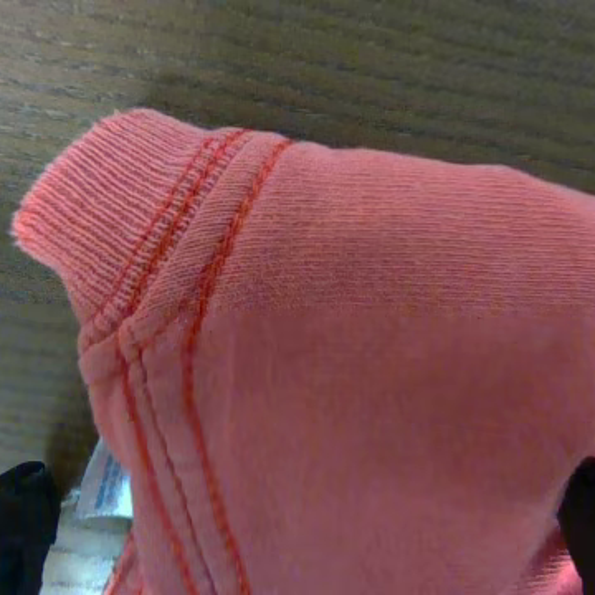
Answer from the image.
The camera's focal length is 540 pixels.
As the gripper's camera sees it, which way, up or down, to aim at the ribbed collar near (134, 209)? Should be up.
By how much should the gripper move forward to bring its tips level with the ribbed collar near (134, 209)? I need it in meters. Roughly 0.010 meters ahead of the tips.
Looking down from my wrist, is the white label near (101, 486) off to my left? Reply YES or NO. YES.
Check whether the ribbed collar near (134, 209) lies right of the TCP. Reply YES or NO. NO.
